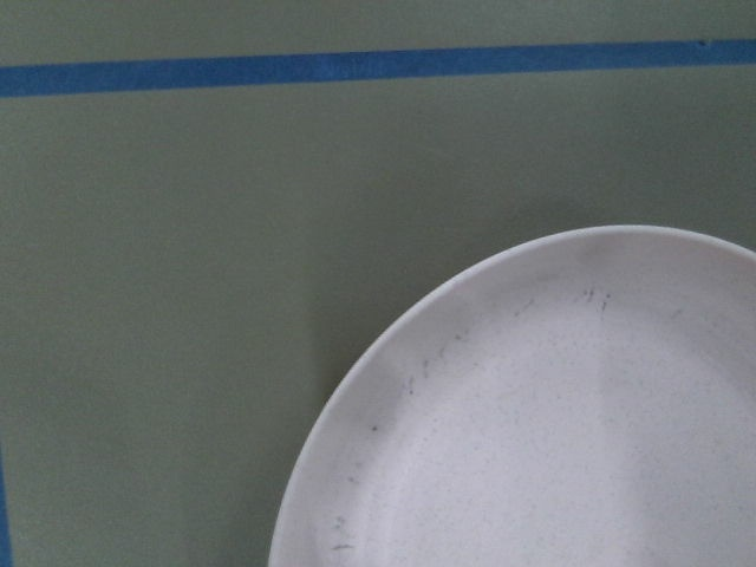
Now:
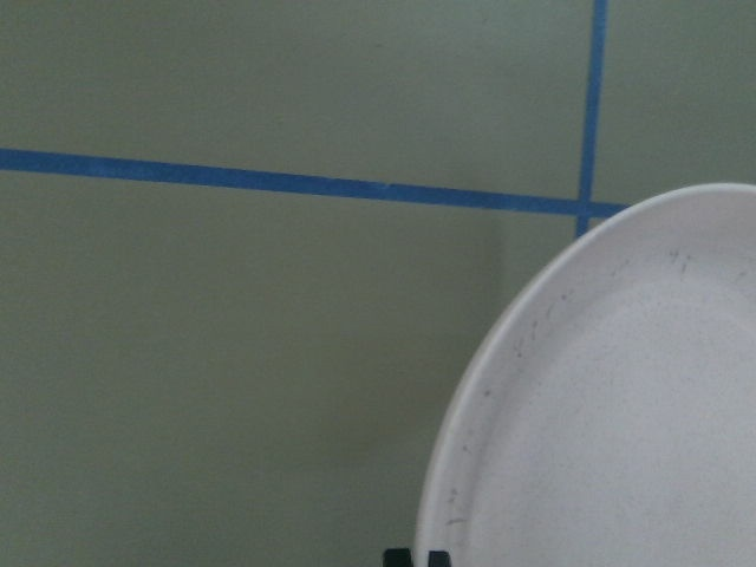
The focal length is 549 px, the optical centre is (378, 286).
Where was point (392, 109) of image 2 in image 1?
out of view
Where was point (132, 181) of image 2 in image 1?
[373, 77]
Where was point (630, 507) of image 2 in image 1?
out of view
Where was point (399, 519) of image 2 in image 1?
out of view
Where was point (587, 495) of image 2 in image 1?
out of view
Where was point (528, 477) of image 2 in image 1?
out of view
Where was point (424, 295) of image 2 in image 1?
out of view
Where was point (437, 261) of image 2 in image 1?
out of view
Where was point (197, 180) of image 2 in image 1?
[459, 64]
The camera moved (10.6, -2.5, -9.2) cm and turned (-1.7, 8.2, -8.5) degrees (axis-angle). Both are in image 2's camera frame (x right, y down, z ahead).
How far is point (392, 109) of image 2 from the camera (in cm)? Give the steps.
Match in image 1: out of view, so can't triangulate
Depth by eye ≈ 31.2 cm
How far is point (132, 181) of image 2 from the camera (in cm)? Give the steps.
Match in image 1: (373, 77)
Lens distortion: small
With the camera's turn undone = (373, 77) rotated by (1.7, -8.2, 8.5) degrees = (327, 52)
Disparity in x = 327 - 132 = 195 px
Pixels from centre = 327 - 378 = -51 px
Depth = (focal length · move right - pixels from centre · move ahead) / disparity = (549 · 10.6 - (-51) · (-9.2)) / 195 = (5819.4 - 469.2) / 195 = 5350.2 / 195 = 27.4 cm
